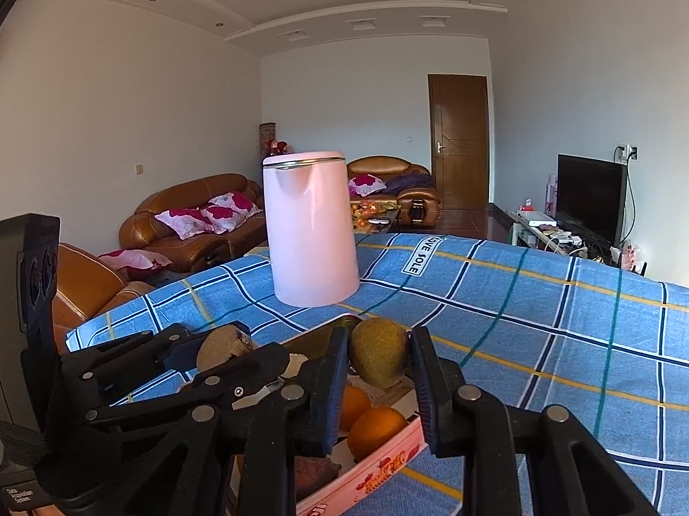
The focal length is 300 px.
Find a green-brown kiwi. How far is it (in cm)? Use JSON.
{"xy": [378, 350], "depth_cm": 10.8}
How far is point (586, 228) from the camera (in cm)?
147.2
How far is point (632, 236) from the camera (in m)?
1.173
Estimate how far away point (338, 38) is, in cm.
347.9
